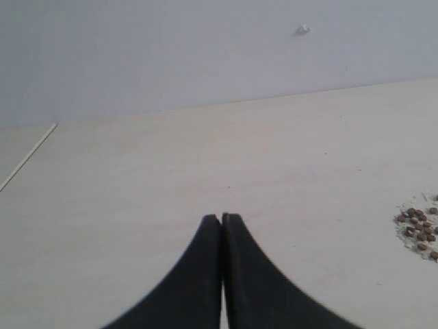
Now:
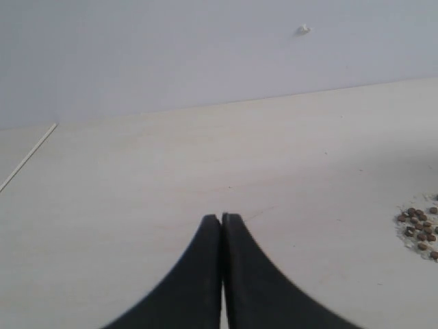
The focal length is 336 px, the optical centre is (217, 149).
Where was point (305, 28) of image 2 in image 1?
[305, 28]
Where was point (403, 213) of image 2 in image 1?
[403, 213]
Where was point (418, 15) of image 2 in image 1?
[418, 15]
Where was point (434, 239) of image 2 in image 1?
[434, 239]
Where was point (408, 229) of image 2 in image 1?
[408, 230]
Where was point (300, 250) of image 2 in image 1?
[300, 250]
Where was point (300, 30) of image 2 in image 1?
[299, 30]
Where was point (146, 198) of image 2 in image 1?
[146, 198]
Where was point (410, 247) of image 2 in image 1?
[410, 247]
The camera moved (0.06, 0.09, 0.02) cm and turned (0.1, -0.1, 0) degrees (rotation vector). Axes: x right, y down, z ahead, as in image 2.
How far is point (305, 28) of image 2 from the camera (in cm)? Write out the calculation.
In image 1: (305, 28)
Lens distortion: small
Without the rotation = (305, 28) rotated by (-0.1, 0.1, 0) degrees = (306, 29)
Parallax in x = 306 - 305 = 1 px, too small to triangulate
Depth by eye: about 61.0 cm
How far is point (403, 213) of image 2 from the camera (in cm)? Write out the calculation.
In image 1: (403, 213)
Lens distortion: small
Without the rotation = (403, 213) rotated by (-0.1, 0.1, 0) degrees = (404, 214)
Parallax in x = 404 - 403 = 1 px, too small to triangulate
Depth by eye: about 36.9 cm
